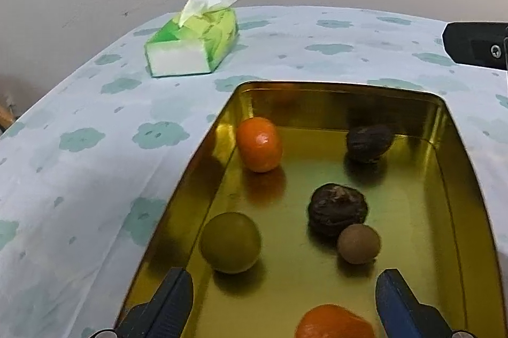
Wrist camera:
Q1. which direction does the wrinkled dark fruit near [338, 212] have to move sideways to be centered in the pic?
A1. left

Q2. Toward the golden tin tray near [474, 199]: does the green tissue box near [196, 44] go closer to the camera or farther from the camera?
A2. closer

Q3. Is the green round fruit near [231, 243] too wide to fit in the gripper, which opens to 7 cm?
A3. nope

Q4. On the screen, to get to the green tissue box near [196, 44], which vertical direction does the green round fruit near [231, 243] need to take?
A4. up

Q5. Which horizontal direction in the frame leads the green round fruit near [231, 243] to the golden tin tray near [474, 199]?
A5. right

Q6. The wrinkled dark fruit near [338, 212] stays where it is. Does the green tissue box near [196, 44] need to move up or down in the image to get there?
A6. down

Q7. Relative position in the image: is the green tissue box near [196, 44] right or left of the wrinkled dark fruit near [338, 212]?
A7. left

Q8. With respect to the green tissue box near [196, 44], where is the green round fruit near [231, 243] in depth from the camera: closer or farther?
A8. closer

